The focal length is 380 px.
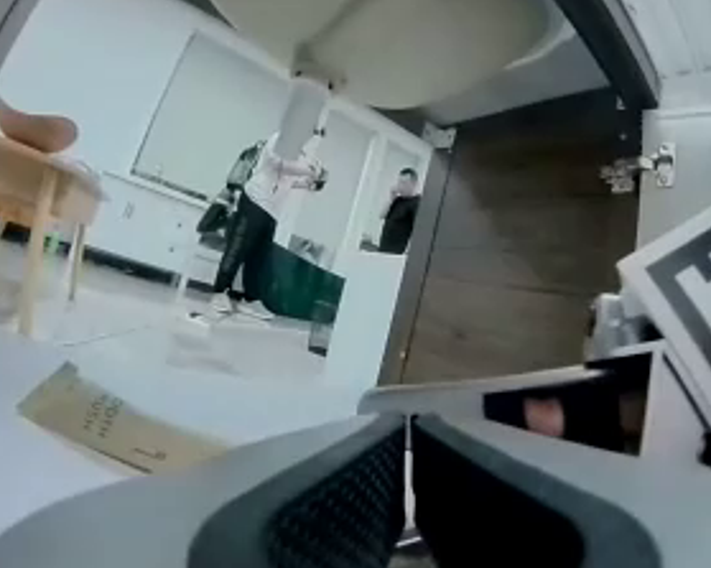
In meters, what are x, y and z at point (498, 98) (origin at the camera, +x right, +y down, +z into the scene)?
(0.254, -0.332, 0.609)

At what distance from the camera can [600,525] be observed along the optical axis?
0.172ft

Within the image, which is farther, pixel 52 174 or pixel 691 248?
pixel 52 174

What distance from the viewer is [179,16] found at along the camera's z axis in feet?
10.72

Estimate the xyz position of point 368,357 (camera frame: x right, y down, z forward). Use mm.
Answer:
(55, 332, 1725)

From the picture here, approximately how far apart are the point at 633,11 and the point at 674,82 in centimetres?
93.8

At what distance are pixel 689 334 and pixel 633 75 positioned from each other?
436 mm

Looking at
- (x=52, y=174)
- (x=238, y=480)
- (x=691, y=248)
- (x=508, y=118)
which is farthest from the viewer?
(x=52, y=174)

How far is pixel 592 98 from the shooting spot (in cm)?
49.1

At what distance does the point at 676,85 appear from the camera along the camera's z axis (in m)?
2.48

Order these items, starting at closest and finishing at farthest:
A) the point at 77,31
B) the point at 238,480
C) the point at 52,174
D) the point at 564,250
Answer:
the point at 238,480, the point at 564,250, the point at 52,174, the point at 77,31

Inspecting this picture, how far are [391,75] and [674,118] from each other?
0.38 m

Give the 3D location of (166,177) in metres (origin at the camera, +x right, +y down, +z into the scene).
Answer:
(-1.902, -1.025, 3.591)

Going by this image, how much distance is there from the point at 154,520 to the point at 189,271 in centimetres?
356.7

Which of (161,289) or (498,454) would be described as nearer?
(498,454)

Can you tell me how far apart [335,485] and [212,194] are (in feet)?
13.82

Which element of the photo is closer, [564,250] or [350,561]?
[350,561]

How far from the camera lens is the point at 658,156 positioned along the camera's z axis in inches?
15.08

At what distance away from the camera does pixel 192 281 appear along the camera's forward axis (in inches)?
147.44

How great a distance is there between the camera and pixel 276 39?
391 millimetres

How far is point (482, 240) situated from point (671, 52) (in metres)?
3.43

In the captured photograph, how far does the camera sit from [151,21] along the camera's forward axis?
3129 mm

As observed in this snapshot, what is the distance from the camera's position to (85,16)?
276.6 centimetres
